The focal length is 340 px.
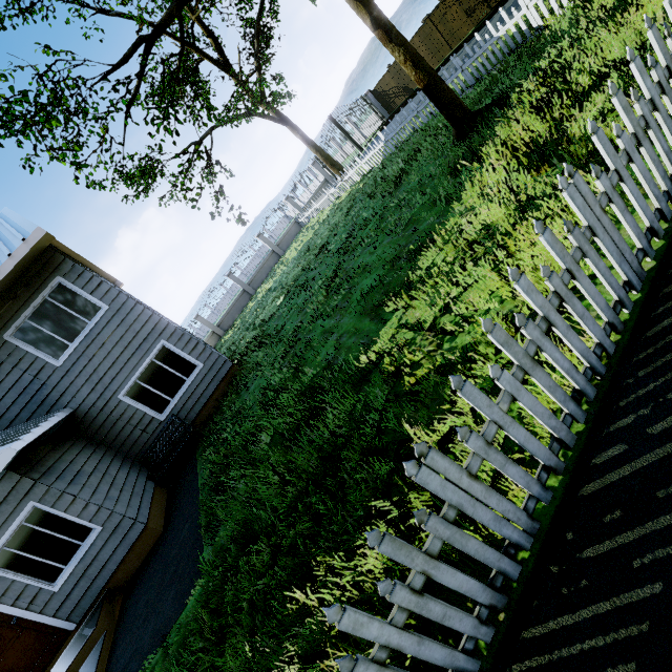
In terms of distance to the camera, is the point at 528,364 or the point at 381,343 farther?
the point at 381,343

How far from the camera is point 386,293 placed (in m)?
5.62

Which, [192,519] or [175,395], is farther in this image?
[175,395]

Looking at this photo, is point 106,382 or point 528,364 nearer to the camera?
point 528,364

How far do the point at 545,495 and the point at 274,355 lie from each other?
7441mm

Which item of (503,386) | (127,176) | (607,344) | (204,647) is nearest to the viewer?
(503,386)

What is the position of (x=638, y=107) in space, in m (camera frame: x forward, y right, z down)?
(2.44, 2.20, -1.66)

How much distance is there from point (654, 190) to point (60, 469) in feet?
34.0

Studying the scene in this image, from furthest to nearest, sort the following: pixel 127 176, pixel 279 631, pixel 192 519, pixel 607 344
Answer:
pixel 127 176 → pixel 192 519 → pixel 279 631 → pixel 607 344

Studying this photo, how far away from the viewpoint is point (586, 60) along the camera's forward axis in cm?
479

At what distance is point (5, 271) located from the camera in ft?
26.4

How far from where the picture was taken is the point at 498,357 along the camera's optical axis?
3107 mm

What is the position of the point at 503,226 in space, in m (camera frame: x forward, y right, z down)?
(4.25, 2.12, -1.39)

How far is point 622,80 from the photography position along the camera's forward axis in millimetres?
4094

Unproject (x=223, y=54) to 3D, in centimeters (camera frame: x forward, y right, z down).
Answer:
(1658, -557, -1391)

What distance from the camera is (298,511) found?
12.9 ft

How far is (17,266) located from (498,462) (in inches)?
435

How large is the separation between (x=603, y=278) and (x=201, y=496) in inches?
297

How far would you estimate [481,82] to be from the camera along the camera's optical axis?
870cm

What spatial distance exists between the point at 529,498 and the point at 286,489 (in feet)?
9.34

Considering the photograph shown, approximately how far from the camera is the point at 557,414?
7.93 ft

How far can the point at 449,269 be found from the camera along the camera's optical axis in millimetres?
4340

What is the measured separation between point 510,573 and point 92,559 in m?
8.38
